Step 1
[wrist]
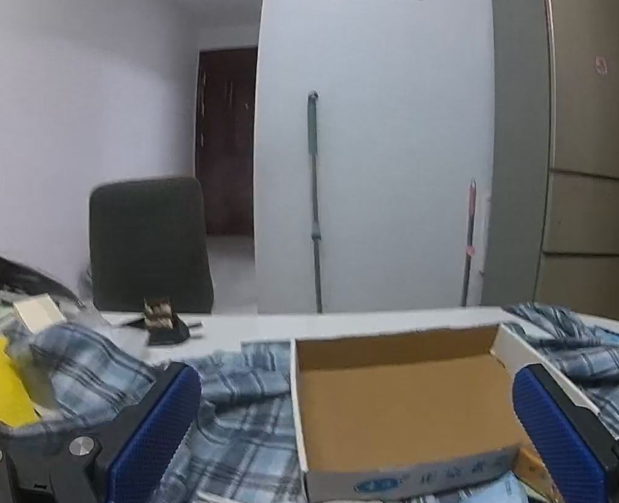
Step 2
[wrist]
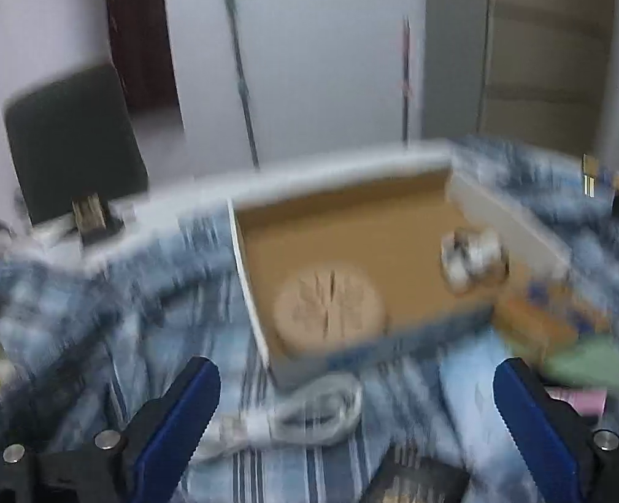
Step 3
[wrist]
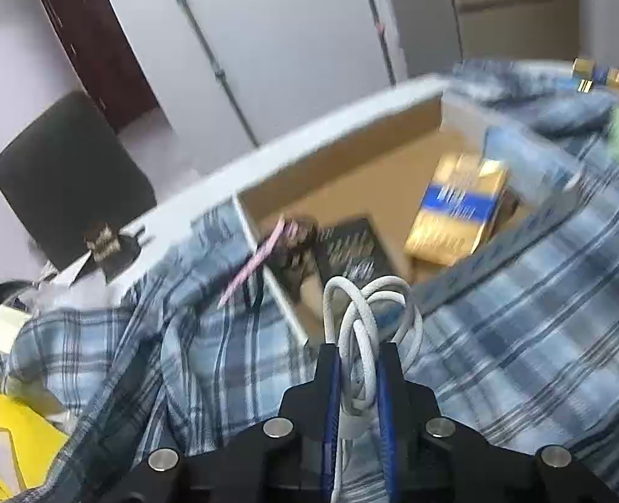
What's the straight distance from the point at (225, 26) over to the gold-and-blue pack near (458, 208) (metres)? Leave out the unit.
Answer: 1.25
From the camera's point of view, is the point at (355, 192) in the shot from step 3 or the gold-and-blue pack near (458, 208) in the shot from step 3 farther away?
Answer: point at (355, 192) in the shot from step 3
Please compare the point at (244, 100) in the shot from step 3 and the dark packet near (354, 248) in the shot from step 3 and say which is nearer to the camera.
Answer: dark packet near (354, 248) in the shot from step 3
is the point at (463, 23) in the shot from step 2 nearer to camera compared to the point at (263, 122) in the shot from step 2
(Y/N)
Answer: Y
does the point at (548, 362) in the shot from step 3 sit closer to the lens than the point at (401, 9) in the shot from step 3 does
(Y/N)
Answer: Y
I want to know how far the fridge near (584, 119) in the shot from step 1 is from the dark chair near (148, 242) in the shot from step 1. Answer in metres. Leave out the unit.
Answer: 1.33
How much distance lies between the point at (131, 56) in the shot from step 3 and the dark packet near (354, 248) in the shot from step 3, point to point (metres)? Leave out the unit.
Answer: 3.90
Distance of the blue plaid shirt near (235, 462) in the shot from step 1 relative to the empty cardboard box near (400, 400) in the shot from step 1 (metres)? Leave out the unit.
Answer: 0.16
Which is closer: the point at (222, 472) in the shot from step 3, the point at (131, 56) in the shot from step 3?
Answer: point at (222, 472) in the shot from step 3
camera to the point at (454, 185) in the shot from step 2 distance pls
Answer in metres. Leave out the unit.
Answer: 0.38
